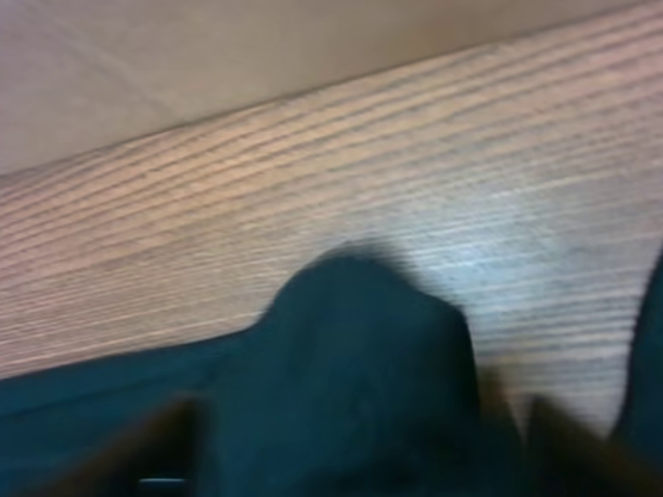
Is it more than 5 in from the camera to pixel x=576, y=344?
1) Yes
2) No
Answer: 1
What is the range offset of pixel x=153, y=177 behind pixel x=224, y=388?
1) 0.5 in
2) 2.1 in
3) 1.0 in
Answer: 2
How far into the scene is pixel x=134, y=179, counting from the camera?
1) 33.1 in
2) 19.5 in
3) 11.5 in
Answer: 3
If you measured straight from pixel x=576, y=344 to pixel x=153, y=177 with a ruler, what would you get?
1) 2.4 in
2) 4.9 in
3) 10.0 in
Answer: 3
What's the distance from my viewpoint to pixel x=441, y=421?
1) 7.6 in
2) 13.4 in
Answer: 1
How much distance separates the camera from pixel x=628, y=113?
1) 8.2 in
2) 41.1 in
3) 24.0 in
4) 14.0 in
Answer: 1
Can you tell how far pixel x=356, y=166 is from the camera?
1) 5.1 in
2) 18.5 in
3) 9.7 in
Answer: 3
